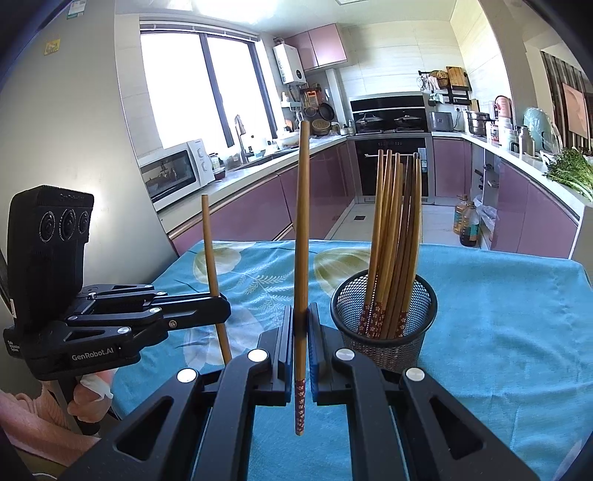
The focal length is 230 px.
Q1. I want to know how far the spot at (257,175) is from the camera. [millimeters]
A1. It's 1041 millimeters away.

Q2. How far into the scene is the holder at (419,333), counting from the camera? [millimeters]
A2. Maybe 135 millimeters.

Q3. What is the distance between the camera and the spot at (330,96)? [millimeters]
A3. 2323 millimeters or so.

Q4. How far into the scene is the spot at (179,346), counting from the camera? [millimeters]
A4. Close to 296 millimeters.

